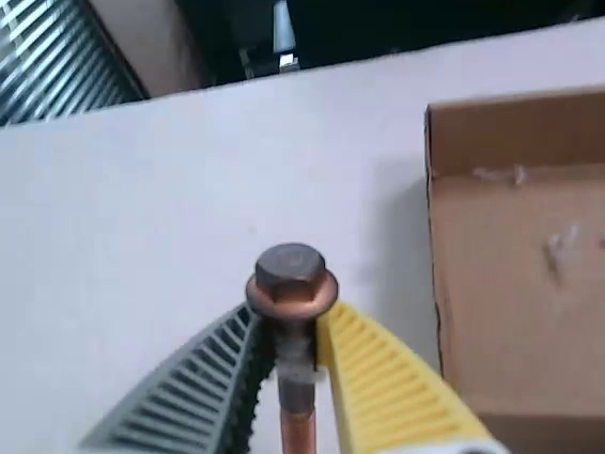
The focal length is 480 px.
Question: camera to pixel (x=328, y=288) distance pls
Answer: Depth: 11.0 centimetres.

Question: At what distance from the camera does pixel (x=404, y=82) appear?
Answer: The camera is 36.1 centimetres from pixel (x=404, y=82).

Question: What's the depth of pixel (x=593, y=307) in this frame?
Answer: Roughly 19.3 centimetres.

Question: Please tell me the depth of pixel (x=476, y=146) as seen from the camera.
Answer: Approximately 25.4 centimetres.

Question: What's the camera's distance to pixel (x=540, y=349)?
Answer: 18.6 centimetres.

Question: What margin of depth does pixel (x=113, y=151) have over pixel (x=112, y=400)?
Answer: 16.0 centimetres behind.

